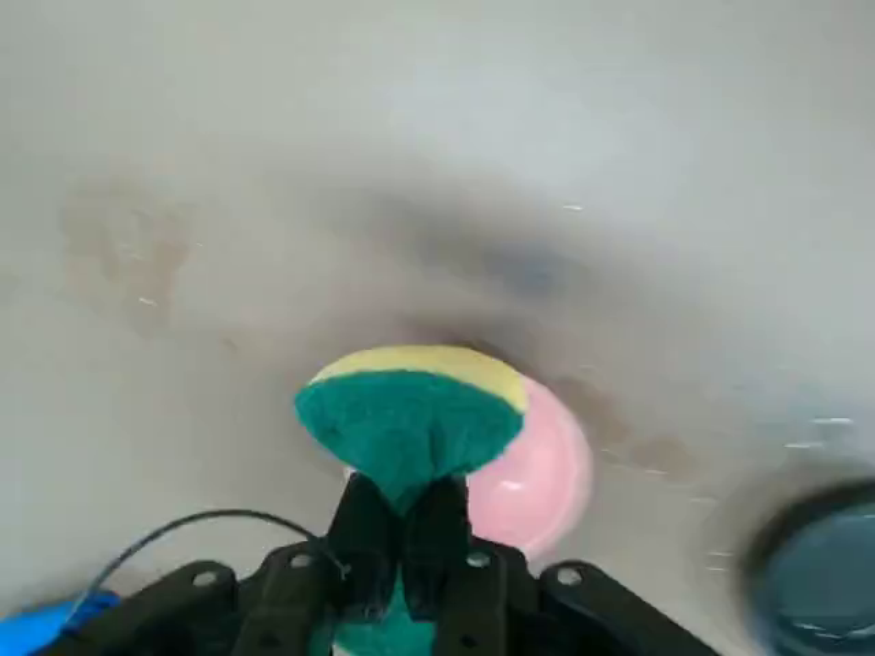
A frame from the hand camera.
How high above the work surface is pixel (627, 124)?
0.0 centimeters

